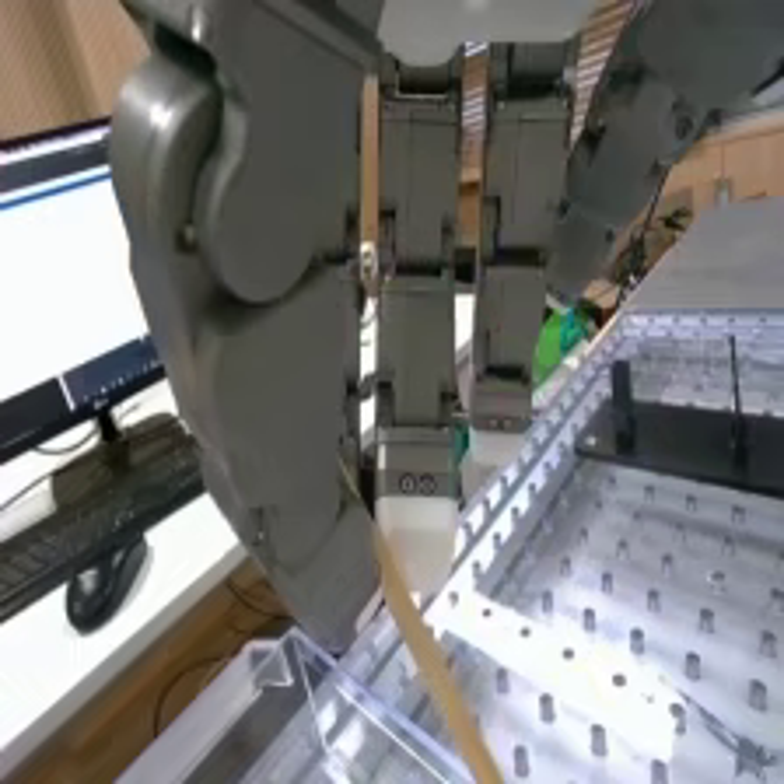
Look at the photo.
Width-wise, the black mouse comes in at 43 mm.
